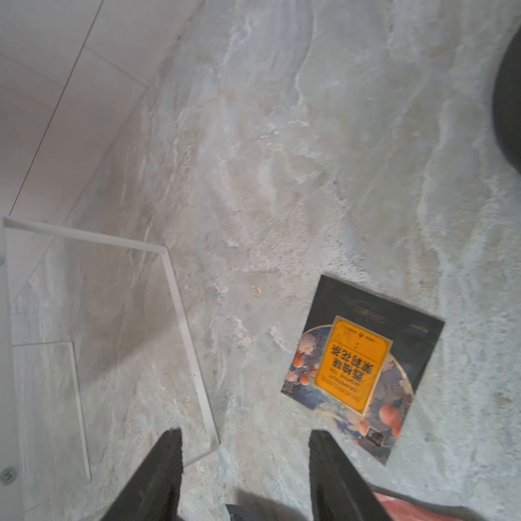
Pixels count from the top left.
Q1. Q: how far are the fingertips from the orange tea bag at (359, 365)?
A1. 0.122 m

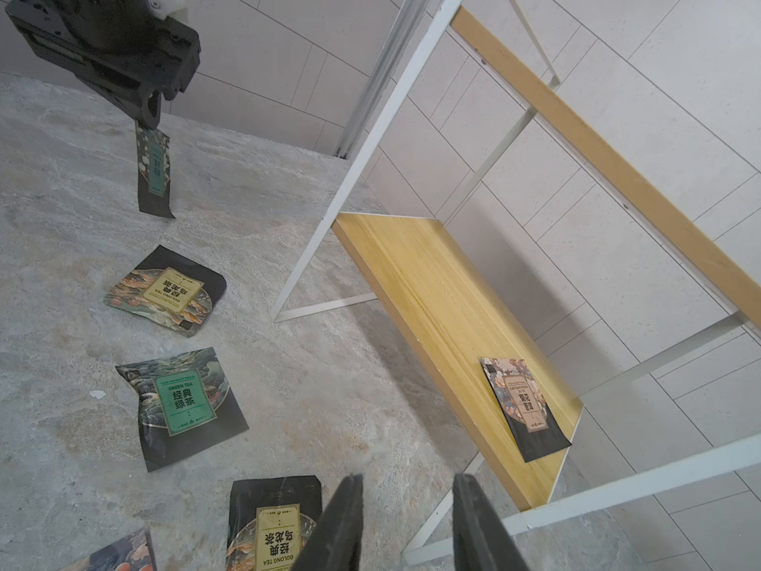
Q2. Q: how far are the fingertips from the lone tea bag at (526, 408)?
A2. 0.233 m

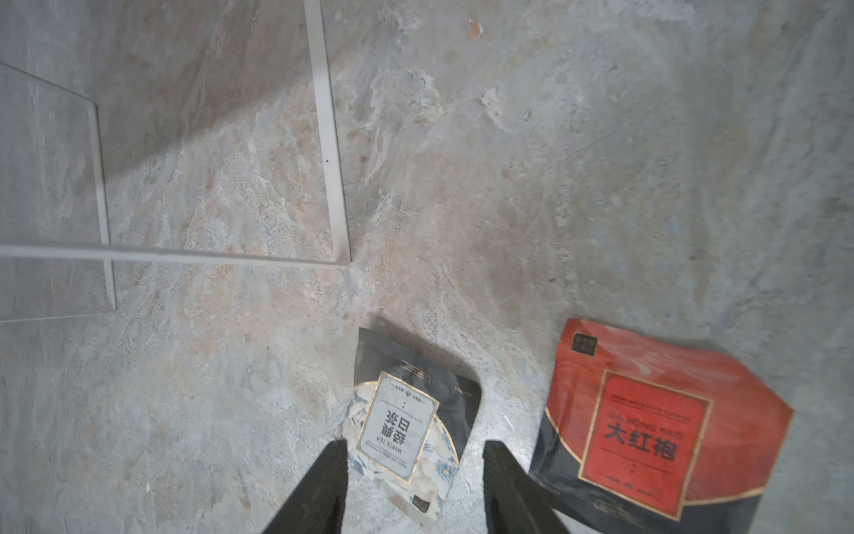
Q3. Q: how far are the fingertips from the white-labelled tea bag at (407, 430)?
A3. 0.089 m

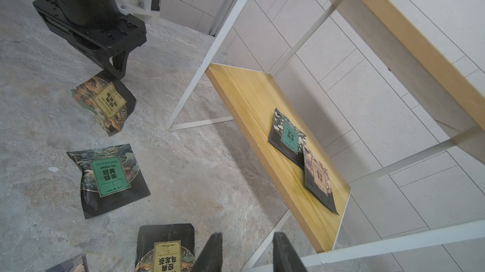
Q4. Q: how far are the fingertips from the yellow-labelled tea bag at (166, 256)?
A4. 0.212 m

